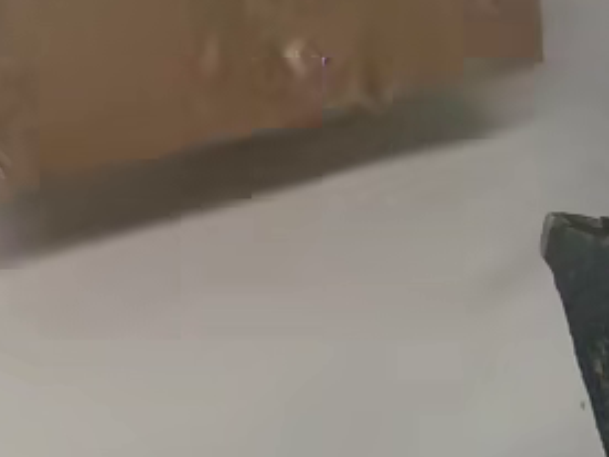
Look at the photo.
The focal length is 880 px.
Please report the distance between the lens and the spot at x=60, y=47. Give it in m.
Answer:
I'd say 0.240 m.
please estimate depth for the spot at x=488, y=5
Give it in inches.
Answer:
11.8 in or so.
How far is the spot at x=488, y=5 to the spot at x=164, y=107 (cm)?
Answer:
About 11.9 cm.
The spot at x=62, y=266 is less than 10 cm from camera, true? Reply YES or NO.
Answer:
NO
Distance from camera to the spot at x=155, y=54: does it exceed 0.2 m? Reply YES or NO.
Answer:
YES
